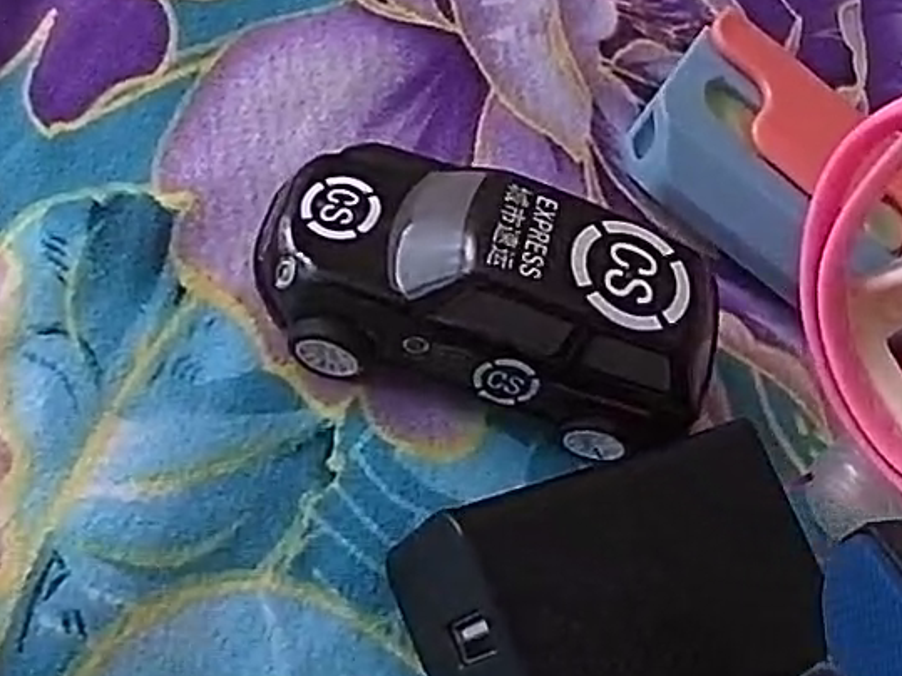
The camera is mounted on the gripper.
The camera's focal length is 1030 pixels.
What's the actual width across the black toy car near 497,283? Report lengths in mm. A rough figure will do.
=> about 32 millimeters
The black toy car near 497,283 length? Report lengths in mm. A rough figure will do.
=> about 70 millimeters
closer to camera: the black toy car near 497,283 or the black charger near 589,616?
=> the black charger
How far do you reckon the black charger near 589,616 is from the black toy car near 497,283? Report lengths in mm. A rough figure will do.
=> about 48 millimeters
